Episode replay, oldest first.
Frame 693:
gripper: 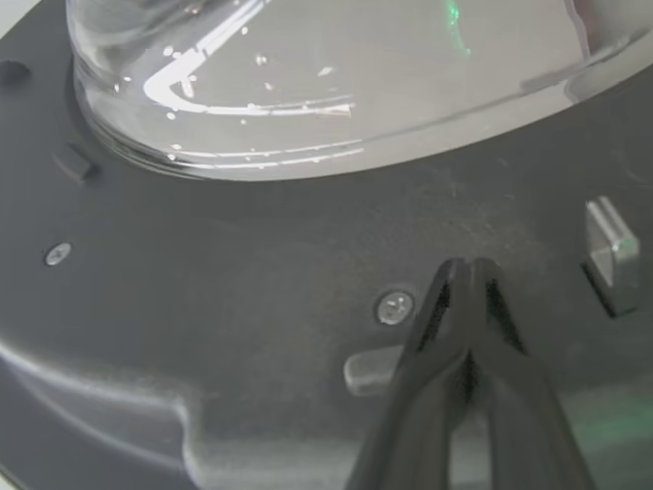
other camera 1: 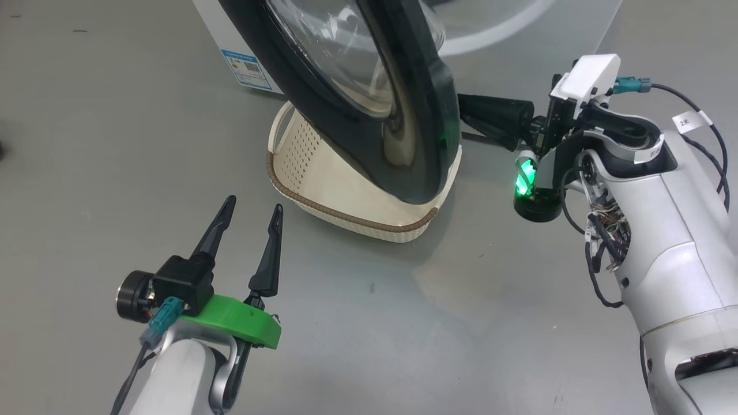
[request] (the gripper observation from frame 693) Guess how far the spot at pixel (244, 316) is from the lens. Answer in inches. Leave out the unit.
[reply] 5.7
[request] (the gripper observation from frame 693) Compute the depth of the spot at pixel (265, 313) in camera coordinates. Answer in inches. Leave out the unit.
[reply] 5.6
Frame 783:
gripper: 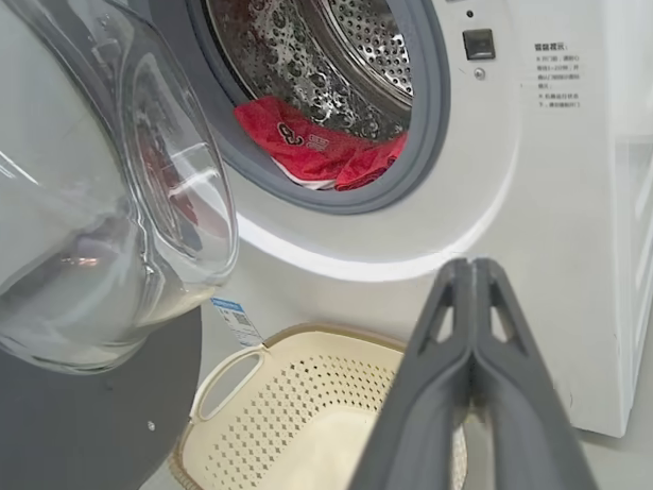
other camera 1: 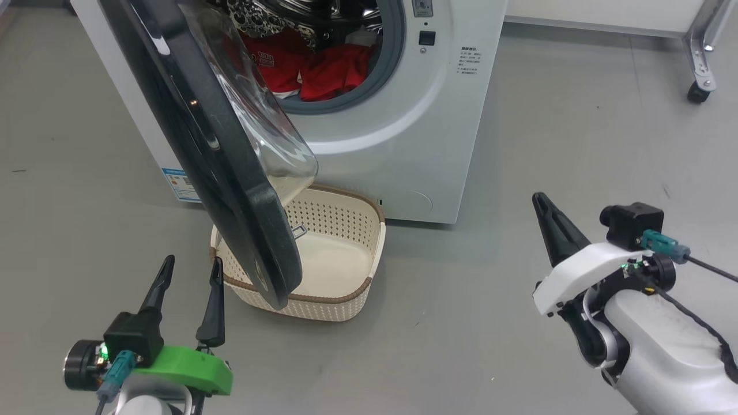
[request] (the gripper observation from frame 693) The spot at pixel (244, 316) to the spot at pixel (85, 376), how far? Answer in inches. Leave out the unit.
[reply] 1.7
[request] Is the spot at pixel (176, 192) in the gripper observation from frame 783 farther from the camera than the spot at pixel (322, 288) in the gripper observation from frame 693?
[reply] Yes.
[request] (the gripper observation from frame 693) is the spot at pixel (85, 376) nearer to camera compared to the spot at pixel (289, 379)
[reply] No.
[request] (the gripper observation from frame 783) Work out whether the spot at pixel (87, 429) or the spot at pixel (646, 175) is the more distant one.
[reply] spot at pixel (646, 175)
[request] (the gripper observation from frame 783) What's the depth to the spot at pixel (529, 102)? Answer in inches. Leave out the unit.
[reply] 12.6
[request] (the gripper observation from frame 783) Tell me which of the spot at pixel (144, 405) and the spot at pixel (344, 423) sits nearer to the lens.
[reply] spot at pixel (144, 405)
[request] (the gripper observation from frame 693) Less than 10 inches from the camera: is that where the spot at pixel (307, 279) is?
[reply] Yes.
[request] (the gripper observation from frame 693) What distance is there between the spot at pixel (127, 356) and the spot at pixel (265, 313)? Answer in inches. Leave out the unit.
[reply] 1.5
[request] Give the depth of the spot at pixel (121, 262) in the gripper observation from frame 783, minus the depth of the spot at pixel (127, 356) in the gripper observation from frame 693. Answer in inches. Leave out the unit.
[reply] 7.2
